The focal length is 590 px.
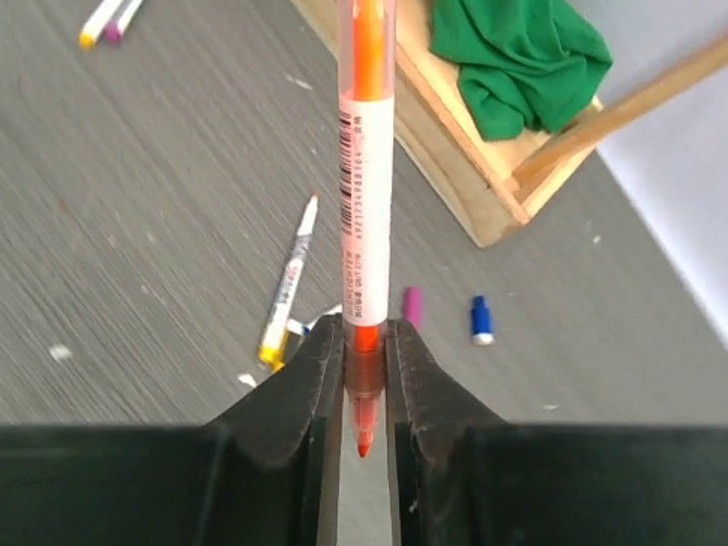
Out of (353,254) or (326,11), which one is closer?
(353,254)

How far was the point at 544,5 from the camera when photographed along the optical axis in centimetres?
53.6

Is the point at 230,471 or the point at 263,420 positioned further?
the point at 263,420

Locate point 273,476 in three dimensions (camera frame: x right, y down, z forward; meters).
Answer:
(-0.007, 0.015, 0.045)

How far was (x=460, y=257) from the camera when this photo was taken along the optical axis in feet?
1.652

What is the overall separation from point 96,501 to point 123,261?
1.128 feet

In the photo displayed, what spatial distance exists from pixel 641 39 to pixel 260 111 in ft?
1.371

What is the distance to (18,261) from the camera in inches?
12.64

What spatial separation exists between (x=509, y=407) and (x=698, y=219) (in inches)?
14.67

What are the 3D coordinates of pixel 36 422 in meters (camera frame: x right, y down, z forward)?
(-0.167, 0.076, 0.302)

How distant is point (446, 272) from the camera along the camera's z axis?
0.489 metres

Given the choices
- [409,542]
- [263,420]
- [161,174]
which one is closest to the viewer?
[409,542]

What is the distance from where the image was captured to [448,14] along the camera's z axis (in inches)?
21.49

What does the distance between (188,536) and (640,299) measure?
67.2 cm

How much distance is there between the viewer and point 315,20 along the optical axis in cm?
48.8

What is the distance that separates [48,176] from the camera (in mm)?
343

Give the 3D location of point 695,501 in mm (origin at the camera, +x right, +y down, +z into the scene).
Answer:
(18, 12, 31)

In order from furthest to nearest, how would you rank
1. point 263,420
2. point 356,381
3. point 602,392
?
point 602,392 → point 356,381 → point 263,420

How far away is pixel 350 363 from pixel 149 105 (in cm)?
32.5

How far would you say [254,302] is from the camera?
1.272ft

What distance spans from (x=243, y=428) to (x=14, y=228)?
0.307 m

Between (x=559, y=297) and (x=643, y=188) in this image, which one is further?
(x=643, y=188)

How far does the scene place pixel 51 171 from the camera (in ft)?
1.133
